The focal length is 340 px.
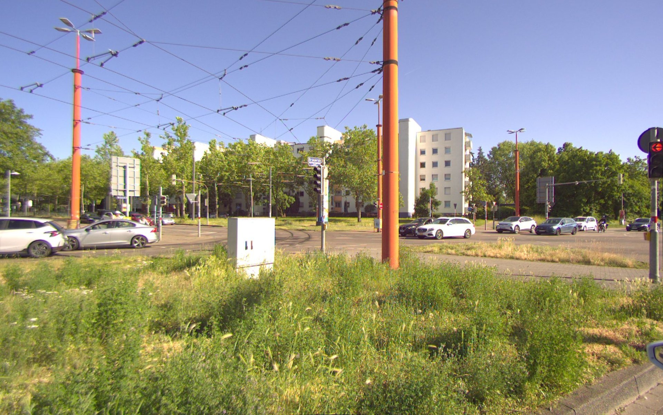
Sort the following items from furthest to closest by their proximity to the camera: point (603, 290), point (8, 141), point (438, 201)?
point (438, 201), point (8, 141), point (603, 290)

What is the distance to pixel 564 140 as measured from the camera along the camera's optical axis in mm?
79241

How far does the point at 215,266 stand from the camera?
23.7 feet

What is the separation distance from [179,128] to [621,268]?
47.6 m

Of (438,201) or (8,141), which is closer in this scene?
(8,141)

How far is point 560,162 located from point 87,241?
245 feet

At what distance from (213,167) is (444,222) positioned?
47.4 m

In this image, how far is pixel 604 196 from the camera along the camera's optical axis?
6342 cm

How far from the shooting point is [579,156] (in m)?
59.6

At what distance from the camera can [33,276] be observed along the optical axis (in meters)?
5.69

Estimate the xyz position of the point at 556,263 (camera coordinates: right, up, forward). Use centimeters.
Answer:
(676, -155, 1032)

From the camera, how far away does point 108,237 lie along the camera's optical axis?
53.5ft

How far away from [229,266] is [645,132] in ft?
33.3

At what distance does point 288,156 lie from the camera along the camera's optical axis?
67249mm

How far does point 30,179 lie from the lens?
7506 centimetres

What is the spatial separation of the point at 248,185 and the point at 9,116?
39.0 m

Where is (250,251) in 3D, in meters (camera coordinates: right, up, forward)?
(-1.95, -0.94, 7.95)

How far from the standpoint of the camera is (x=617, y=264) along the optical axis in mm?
10164

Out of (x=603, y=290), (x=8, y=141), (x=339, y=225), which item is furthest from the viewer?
(x=8, y=141)

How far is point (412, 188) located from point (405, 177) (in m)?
3.56

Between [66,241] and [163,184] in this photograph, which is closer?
[66,241]

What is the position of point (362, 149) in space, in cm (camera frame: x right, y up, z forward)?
(458, 943, 5553)

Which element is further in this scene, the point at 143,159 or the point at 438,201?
the point at 438,201
